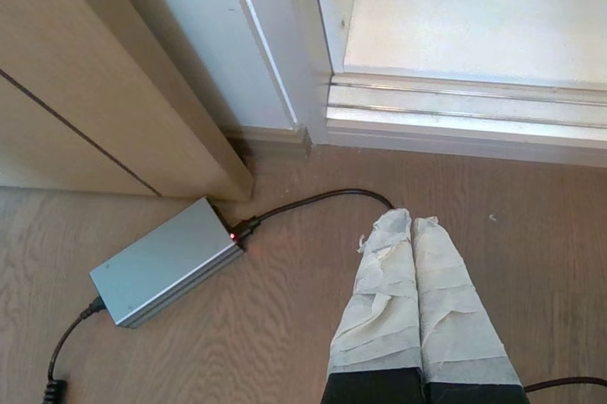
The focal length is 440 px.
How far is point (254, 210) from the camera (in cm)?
74.2
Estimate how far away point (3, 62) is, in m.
0.412
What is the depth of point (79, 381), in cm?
66.9
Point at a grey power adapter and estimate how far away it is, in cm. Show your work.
Pixel: (160, 267)
Opposite edges: (105, 305), (225, 224)
Size in pixels = sqrt((225 - 105)^2 + (305 - 224)^2) = 145 px
Actual size ≈ 21.3 cm
Distance from the camera = focal length * actual size / size in pixels = 440 * 21.3 / 145 = 64.6 cm
